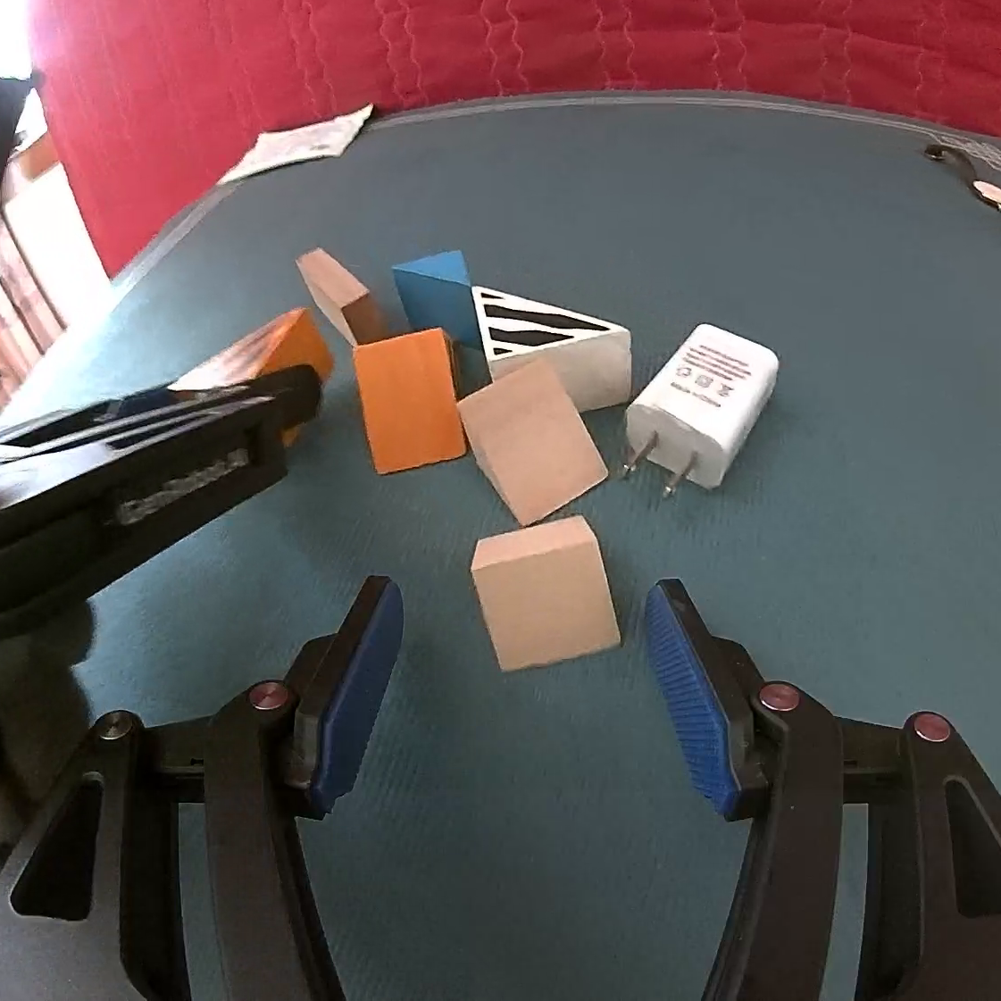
As a shutter curtain closes across the frame starting from the left, which is hidden last, the plain wooden cube located at (546, 604) or the white phone charger?
Answer: the white phone charger
Suppose a caption reads 'the plain wooden wedge appears on the right side of the white phone charger'. Is the caption in error?
Answer: yes
Reading the picture downward from its upper edge, which comes last, the plain wooden cube located at (546, 604) or the white phone charger?
Answer: the plain wooden cube
